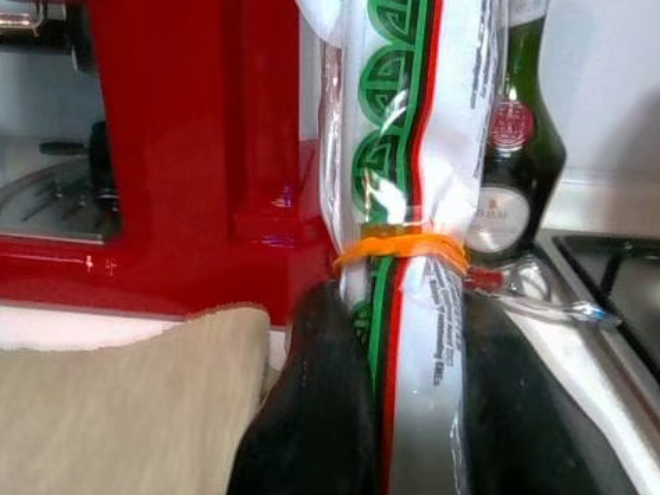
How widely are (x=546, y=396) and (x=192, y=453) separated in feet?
0.651

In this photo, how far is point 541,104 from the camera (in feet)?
1.186

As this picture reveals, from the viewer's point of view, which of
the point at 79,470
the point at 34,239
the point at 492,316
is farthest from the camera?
the point at 34,239

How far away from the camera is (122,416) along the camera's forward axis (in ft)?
0.818

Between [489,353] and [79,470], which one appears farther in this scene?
[79,470]

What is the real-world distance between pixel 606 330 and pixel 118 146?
33.3cm

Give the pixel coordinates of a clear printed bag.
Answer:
[413, 195]

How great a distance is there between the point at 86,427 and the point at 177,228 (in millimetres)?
127

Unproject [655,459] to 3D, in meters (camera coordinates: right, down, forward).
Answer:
(0.162, 0.106, 0.267)

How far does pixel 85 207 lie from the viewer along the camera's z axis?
41.9cm

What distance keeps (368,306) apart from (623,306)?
36.3 centimetres

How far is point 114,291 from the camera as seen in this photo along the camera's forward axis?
1.112ft

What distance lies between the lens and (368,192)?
0.087 meters

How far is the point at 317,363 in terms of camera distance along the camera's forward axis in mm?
69

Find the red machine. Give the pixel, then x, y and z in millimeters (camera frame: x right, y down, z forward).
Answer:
[171, 127], at (-87, -65, 311)

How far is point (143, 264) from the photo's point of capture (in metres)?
0.336

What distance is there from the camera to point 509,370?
0.222 ft

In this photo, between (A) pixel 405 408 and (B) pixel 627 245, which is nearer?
(A) pixel 405 408

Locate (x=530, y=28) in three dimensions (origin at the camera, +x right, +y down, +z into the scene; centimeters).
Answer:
(12.2, -13.4, 34.2)
